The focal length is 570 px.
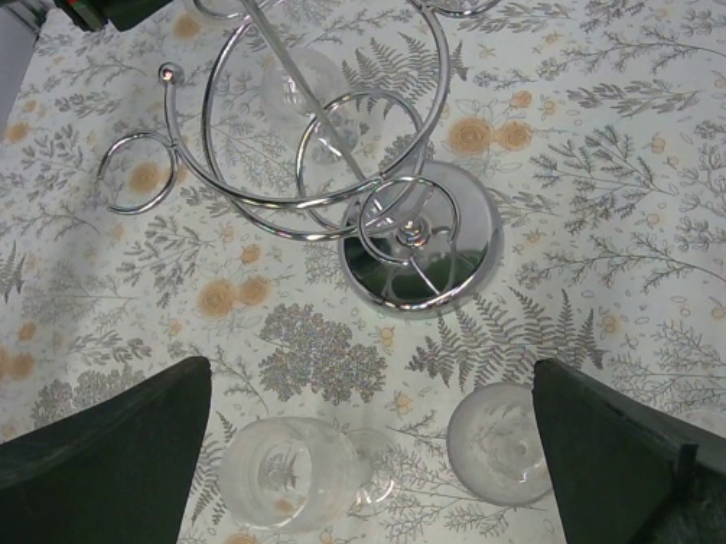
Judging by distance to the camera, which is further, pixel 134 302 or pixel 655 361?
pixel 134 302

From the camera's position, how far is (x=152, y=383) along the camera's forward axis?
0.407 ft

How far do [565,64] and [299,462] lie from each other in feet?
1.418

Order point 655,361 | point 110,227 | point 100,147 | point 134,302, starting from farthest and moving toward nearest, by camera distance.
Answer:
1. point 100,147
2. point 110,227
3. point 134,302
4. point 655,361

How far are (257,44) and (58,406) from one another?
44.6 cm

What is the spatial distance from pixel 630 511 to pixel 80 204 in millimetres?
683

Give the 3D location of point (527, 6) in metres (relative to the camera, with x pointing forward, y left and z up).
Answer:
(0.561, -0.161, 0.259)

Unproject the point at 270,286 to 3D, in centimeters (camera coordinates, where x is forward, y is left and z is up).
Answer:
(54.4, 8.8, -1.4)

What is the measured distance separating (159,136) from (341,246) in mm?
254

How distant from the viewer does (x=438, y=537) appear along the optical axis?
427mm

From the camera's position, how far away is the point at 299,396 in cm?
49.9

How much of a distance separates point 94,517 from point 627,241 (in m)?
0.456

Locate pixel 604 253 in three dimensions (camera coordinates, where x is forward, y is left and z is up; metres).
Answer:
(0.461, -0.198, 0.015)

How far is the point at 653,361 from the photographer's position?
42.3cm

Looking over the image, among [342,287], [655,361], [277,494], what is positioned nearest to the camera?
[277,494]

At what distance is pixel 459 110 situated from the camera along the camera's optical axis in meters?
0.545

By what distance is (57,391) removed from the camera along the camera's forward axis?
580 mm

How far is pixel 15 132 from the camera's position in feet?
2.391

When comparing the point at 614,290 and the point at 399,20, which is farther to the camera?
the point at 399,20

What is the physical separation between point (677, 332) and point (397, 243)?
0.234 m

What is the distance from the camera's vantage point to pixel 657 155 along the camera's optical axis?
0.475 meters

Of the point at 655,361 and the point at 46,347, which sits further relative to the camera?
the point at 46,347

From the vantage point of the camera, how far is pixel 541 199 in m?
0.492
